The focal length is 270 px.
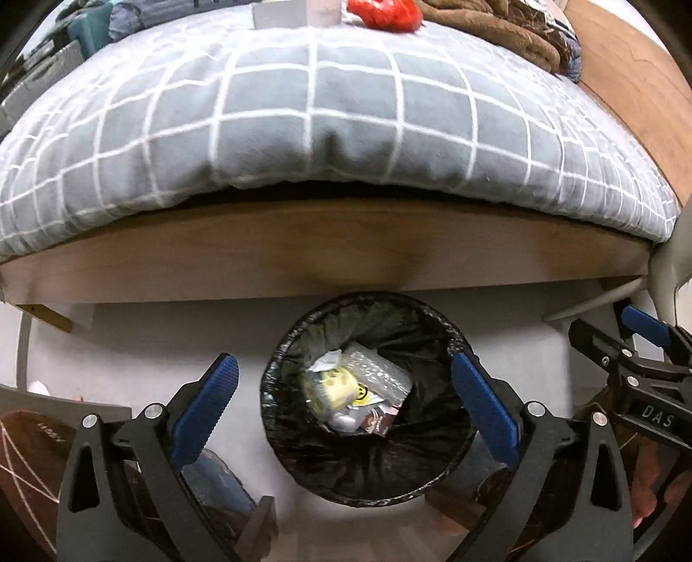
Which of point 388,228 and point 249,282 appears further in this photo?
point 249,282

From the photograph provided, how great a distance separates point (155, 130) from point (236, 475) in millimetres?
612

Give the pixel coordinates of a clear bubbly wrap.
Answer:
(381, 371)

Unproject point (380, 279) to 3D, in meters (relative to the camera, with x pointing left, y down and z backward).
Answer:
(-0.044, -0.006, -0.314)

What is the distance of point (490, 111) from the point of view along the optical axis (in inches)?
4.94

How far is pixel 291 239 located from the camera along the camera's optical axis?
0.730 feet

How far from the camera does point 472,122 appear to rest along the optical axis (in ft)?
0.414

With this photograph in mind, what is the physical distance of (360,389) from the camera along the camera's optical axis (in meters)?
0.459

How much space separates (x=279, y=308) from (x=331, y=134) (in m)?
0.505

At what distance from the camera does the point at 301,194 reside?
7.41 inches

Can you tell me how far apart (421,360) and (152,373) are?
1.959 ft

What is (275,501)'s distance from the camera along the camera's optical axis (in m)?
0.416

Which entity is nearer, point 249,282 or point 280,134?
point 280,134

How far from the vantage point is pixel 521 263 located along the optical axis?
0.307 metres

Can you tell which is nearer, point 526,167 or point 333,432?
point 526,167

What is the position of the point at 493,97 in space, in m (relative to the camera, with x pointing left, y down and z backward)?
(-0.101, -0.126, -0.126)

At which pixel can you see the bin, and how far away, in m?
[368,315], 0.377 m

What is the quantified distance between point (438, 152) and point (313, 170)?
7.2cm

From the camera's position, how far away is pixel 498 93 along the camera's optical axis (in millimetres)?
129
